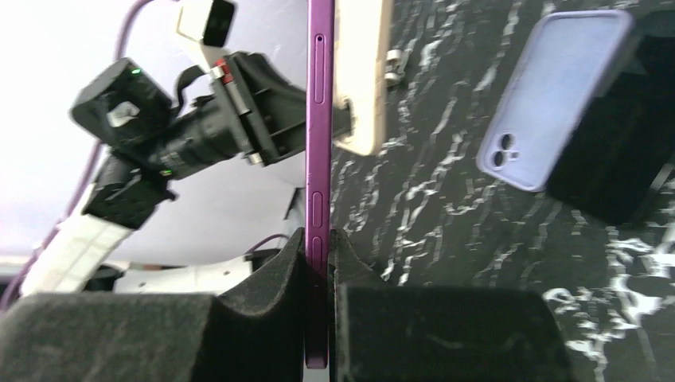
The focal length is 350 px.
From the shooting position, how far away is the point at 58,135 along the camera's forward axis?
615mm

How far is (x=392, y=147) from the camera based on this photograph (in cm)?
51.3

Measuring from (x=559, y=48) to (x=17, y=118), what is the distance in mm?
796

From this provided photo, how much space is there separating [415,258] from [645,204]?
240mm

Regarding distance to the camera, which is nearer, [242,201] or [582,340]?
[582,340]

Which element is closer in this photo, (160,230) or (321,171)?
(321,171)

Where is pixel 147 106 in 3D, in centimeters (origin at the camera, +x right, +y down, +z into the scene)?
(-16.7, -7.8, 30.1)

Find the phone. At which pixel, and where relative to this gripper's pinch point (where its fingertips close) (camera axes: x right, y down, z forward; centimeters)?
(319, 143), offset (0.2, -3.4, -3.9)

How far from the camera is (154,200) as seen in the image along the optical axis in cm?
36.1

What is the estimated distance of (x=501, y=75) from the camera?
35.8 centimetres

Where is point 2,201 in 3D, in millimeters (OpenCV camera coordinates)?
(-627, 13, 639)

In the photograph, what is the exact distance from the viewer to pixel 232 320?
41 millimetres

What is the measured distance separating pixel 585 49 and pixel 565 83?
2.8 centimetres

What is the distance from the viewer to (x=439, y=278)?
0.389 meters

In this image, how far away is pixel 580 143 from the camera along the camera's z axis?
272 mm

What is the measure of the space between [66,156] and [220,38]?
20.39 inches

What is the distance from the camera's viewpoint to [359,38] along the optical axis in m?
0.257

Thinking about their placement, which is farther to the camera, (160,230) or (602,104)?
(160,230)
